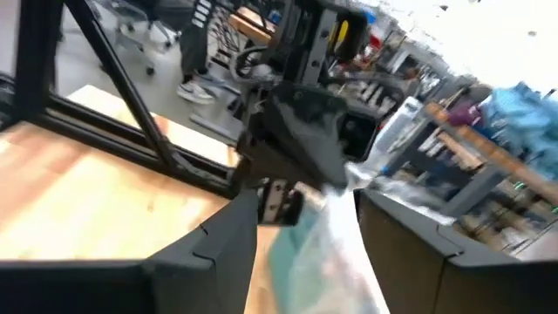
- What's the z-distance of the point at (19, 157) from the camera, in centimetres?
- Close to 38.0 cm.
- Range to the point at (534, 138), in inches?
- 50.4 in from the camera.
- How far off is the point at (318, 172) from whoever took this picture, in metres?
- Roughly 0.147 m from the viewpoint.
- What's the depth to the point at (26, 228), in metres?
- Depth: 0.314 m.
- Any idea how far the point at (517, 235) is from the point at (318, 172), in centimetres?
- Looks like 253.1 cm.
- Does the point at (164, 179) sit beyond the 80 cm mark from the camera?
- no
